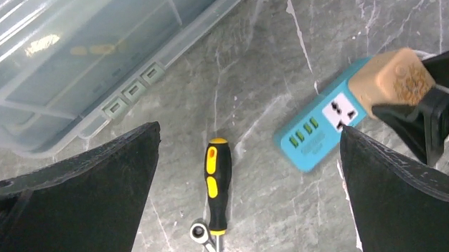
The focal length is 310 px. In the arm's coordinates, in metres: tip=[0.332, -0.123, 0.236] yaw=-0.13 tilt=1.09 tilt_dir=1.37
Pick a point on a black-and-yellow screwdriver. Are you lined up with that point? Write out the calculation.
Black-and-yellow screwdriver: pixel (219, 163)
Where the gripper would land if lowered vertically: (229, 143)
Offset right in the picture: about -0.011 m
Offset up in the picture: about -0.023 m
Picture right, in the arm's axes = (cos(yaw), sin(yaw)) = (cos(-0.13), sin(-0.13)) = (0.992, -0.130)
Picture up, in the arm's axes = (-sin(yaw), cos(yaw)) = (0.130, 0.992)
Move = offset right * picture right + offset up * picture up = -0.011 * (0.992, -0.130) + (-0.023) * (0.130, 0.992) = (-0.014, -0.021) m
Target = tip + move = (0.332, -0.123) + (-0.014, -0.021) = (0.318, -0.144) m
Length of the move = sqrt((-0.014)^2 + (-0.021)^2) = 0.025 m
Lined up (within 0.02 m)? 0.025 >= 0.02, so no
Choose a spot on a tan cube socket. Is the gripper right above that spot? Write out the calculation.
Tan cube socket: pixel (392, 81)
Where the gripper would land if lowered vertically: (229, 143)
Offset right in the picture: about 0.152 m
Offset up in the picture: about 0.059 m
Picture right, in the arm's axes = (cos(yaw), sin(yaw)) = (cos(-0.13), sin(-0.13)) = (0.992, -0.130)
Picture up, in the arm's axes = (-sin(yaw), cos(yaw)) = (0.130, 0.992)
Move = offset right * picture right + offset up * picture up = 0.152 * (0.992, -0.130) + 0.059 * (0.130, 0.992) = (0.158, 0.039) m
Target = tip + move = (0.332, -0.123) + (0.158, 0.039) = (0.490, -0.084) m
Length of the move = sqrt(0.158^2 + 0.039^2) = 0.163 m
Lined up (within 0.02 m)? 0.163 >= 0.02, so no
